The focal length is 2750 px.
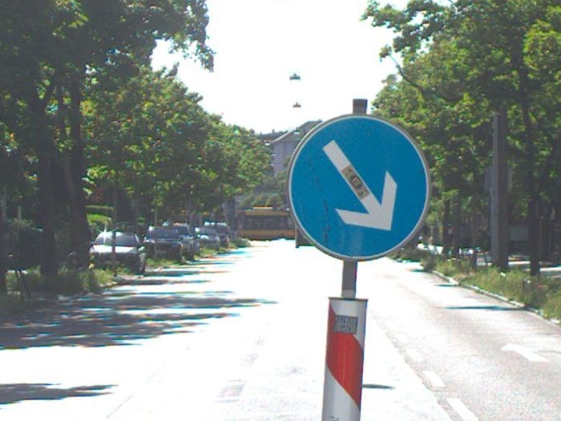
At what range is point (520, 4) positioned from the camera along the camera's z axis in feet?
211

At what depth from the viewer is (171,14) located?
189 ft

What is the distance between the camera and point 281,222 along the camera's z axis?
11.3m

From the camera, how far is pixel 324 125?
1167cm

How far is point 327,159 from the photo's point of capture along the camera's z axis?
11292mm
